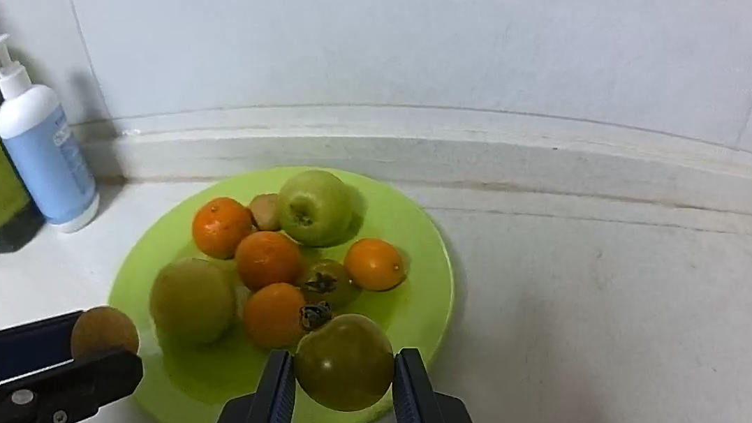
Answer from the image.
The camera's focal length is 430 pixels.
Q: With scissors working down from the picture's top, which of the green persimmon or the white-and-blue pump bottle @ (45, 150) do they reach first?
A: The white-and-blue pump bottle
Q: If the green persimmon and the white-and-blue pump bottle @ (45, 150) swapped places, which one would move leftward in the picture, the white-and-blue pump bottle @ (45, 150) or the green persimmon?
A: The green persimmon
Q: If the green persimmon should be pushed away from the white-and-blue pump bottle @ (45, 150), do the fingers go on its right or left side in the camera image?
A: Left
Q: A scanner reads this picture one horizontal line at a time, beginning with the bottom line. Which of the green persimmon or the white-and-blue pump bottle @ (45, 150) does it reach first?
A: The green persimmon
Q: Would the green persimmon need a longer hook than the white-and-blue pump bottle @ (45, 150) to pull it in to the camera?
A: No
